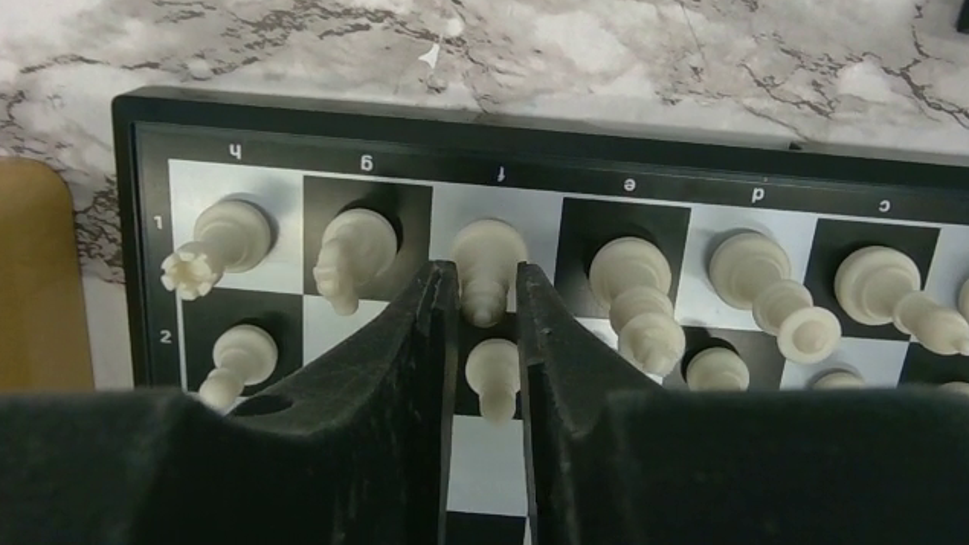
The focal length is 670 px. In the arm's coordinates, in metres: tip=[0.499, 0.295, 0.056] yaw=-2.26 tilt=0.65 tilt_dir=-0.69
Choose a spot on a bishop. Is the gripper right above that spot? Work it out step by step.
Bishop: pixel (486, 264)
Going straight down, the gripper lands at: (486, 264)
Offset right in the image: about 0.000 m
Offset up in the image: about 0.000 m
Image right, in the arm's axes = (cos(yaw), sin(yaw)) = (cos(-2.26), sin(-2.26)) = (-0.636, -0.772)
Image up, in the arm's axes = (-sin(yaw), cos(yaw)) = (0.772, -0.636)
Move = offset right * image right + offset up * image up = 0.000 * (-0.636, -0.772) + 0.000 * (0.772, -0.636) = (0.000, 0.000) m
Goal = tip + move = (0.499, 0.295) + (0.000, 0.000) = (0.499, 0.295) m
Length of the move = sqrt(0.000^2 + 0.000^2) = 0.000 m
Lined up (within 0.02 m)? 0.000 < 0.02, so yes
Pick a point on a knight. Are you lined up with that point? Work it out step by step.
Knight: pixel (354, 254)
Going straight down, the gripper lands at: (486, 264)
Offset right in the image: about -0.029 m
Offset up in the image: about 0.006 m
Image right, in the arm's axes = (cos(yaw), sin(yaw)) = (cos(-2.26), sin(-2.26)) = (-0.636, -0.772)
Image up, in the arm's axes = (-sin(yaw), cos(yaw)) = (0.772, -0.636)
Move = offset right * image right + offset up * image up = -0.029 * (-0.636, -0.772) + 0.006 * (0.772, -0.636) = (0.023, 0.019) m
Goal = tip + move = (0.499, 0.295) + (0.023, 0.019) = (0.522, 0.314) m
Length of the move = sqrt(0.023^2 + 0.019^2) = 0.030 m
Lined up (within 0.02 m)? 0.030 >= 0.02, so no
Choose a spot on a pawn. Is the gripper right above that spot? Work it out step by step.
Pawn: pixel (492, 371)
Going straight down, the gripper lands at: (486, 264)
Offset right in the image: about 0.000 m
Offset up in the image: about -0.028 m
Image right, in the arm's axes = (cos(yaw), sin(yaw)) = (cos(-2.26), sin(-2.26)) = (-0.636, -0.772)
Image up, in the arm's axes = (-sin(yaw), cos(yaw)) = (0.772, -0.636)
Move = offset right * image right + offset up * image up = 0.000 * (-0.636, -0.772) + (-0.028) * (0.772, -0.636) = (-0.022, 0.018) m
Goal = tip + move = (0.499, 0.295) + (-0.022, 0.018) = (0.477, 0.313) m
Length of the move = sqrt((-0.022)^2 + 0.018^2) = 0.028 m
Lined up (within 0.02 m)? 0.028 >= 0.02, so no
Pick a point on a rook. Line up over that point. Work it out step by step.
Rook: pixel (225, 237)
Going straight down, the gripper lands at: (486, 264)
Offset right in the image: about -0.060 m
Offset up in the image: about 0.009 m
Image right, in the arm's axes = (cos(yaw), sin(yaw)) = (cos(-2.26), sin(-2.26)) = (-0.636, -0.772)
Image up, in the arm's axes = (-sin(yaw), cos(yaw)) = (0.772, -0.636)
Move = offset right * image right + offset up * image up = -0.060 * (-0.636, -0.772) + 0.009 * (0.772, -0.636) = (0.045, 0.041) m
Goal = tip + move = (0.499, 0.295) + (0.045, 0.041) = (0.544, 0.336) m
Length of the move = sqrt(0.045^2 + 0.041^2) = 0.061 m
Lined up before moving (within 0.02 m)? 0.061 >= 0.02, so no
